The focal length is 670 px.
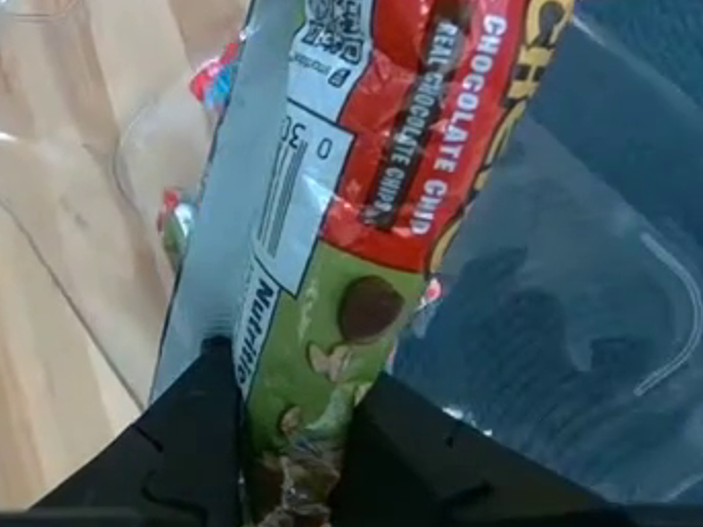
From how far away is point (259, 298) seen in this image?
82 millimetres

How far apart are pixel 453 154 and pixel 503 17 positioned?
0.044 ft

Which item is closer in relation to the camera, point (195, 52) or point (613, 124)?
point (613, 124)

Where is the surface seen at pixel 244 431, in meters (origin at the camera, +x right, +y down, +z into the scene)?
(-0.014, 0.022, 0.085)

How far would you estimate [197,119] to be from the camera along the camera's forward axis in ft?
0.97

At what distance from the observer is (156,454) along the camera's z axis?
0.214 ft

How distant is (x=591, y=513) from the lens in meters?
0.05

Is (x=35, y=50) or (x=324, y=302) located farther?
(x=35, y=50)

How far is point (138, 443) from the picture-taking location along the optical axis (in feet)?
0.22

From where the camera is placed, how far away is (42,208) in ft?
1.03

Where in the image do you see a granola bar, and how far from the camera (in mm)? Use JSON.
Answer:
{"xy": [406, 122], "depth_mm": 67}

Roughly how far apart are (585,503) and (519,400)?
0.20 meters

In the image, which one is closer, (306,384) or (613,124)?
(306,384)

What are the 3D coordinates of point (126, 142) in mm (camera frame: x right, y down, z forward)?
(-107, -58, 305)

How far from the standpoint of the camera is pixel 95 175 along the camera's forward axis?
0.31 meters

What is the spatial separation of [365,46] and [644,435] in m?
0.22

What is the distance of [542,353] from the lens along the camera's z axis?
0.25 metres

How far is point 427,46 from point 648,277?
211 mm
